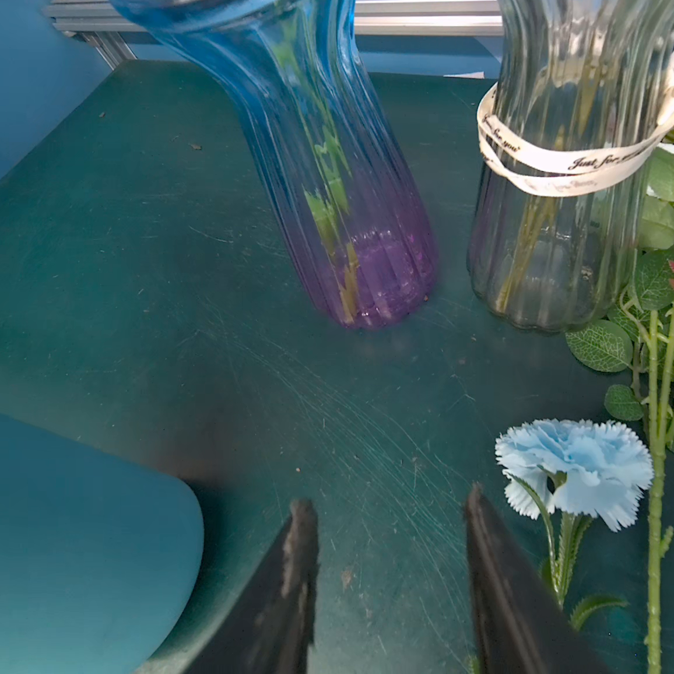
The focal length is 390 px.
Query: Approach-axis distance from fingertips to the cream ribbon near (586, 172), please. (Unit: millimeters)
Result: 115 millimeters
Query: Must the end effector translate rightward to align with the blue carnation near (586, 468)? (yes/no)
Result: yes
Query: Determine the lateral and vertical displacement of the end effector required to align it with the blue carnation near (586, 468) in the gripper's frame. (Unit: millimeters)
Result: 98 millimeters right, then 62 millimeters down
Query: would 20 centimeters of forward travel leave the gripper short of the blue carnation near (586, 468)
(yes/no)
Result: no
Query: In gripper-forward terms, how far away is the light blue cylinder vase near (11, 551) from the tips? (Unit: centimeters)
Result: 2.6 centimeters
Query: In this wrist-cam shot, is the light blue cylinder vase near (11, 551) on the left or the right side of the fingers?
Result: left
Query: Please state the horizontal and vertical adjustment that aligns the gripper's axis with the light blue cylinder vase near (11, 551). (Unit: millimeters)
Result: 134 millimeters left, then 48 millimeters down
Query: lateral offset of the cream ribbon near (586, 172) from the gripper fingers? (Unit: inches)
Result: 3.4 inches right
